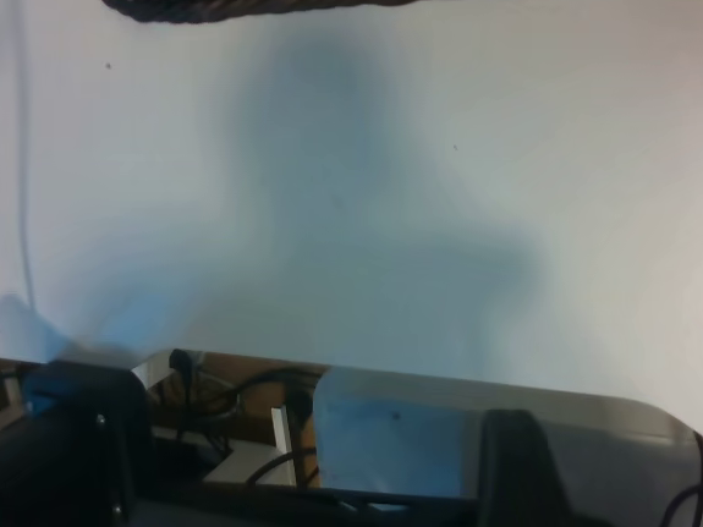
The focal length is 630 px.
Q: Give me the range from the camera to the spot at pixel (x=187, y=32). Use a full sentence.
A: The distance from the camera to the spot at pixel (x=187, y=32) is 42.0 cm.
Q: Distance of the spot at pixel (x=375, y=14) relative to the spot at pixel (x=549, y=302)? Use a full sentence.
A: The straight-line distance between the spot at pixel (x=549, y=302) and the spot at pixel (x=375, y=14) is 18.7 cm.
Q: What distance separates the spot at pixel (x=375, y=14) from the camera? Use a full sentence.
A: The z-distance from the camera to the spot at pixel (x=375, y=14) is 35.2 cm.
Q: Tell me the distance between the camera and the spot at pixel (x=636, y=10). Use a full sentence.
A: The camera sees the spot at pixel (x=636, y=10) at a depth of 28.9 cm.
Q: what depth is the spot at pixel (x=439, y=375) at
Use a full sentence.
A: The distance between the lens and the spot at pixel (x=439, y=375) is 38.6 cm.
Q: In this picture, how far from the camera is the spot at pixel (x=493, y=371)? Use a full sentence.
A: The camera sees the spot at pixel (x=493, y=371) at a depth of 36.7 cm.
